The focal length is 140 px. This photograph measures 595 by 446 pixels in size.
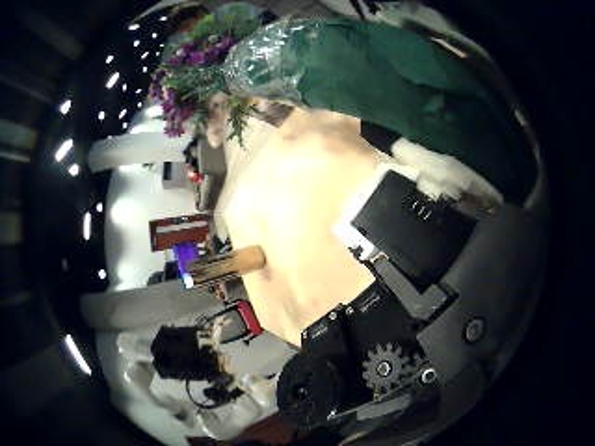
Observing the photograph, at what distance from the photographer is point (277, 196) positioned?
0.453 meters

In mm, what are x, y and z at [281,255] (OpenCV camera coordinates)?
(-41, 123, 471)

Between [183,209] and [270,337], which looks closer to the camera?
[270,337]

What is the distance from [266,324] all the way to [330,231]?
676mm

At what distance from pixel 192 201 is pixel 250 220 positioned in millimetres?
3969

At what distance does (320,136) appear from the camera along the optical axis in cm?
31.0

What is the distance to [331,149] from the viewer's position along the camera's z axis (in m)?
0.294

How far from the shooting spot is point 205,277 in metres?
0.389

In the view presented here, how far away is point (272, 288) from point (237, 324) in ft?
5.580

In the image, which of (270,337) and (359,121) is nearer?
(359,121)

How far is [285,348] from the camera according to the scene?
178.1cm

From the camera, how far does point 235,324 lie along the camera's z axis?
1.563 metres

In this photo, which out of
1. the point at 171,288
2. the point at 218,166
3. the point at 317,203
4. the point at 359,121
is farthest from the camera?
the point at 218,166

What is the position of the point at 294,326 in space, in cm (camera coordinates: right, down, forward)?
(0.3, 41.6, 46.6)

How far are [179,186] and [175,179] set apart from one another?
0.953ft

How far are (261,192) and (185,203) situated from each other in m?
4.049

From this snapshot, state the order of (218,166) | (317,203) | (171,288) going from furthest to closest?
(218,166), (171,288), (317,203)

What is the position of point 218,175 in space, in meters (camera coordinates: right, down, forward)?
(-1.487, -0.865, 2.508)

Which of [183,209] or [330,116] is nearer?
[330,116]

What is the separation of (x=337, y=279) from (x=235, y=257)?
351mm

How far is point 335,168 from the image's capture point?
0.294m

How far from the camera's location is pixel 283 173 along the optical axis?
423 mm

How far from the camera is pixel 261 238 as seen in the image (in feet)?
1.848
